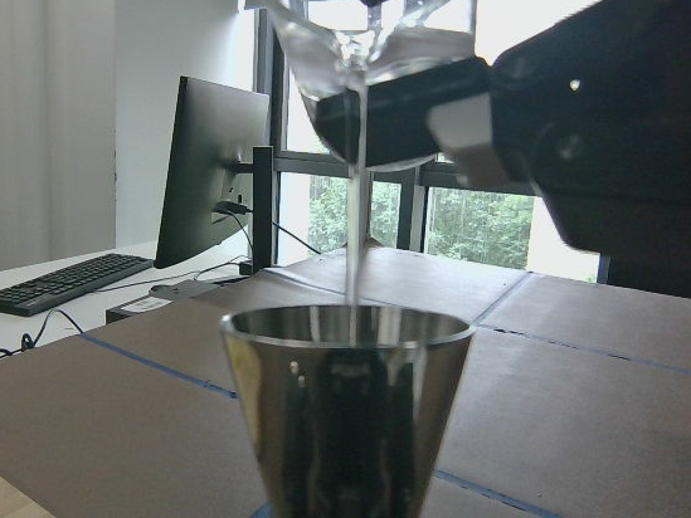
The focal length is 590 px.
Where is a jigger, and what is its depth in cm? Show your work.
Pixel: (361, 423)
Endpoints: (243, 411), (448, 411)
Size in the image = 448 - 243 = 205 px
True size: about 7.6 cm
Distance from the camera = focal length * true size / size in the image = 590 * 7.6 / 205 = 21.9 cm
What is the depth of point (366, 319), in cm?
28.3
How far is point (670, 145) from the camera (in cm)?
12.2
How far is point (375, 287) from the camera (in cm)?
104.2
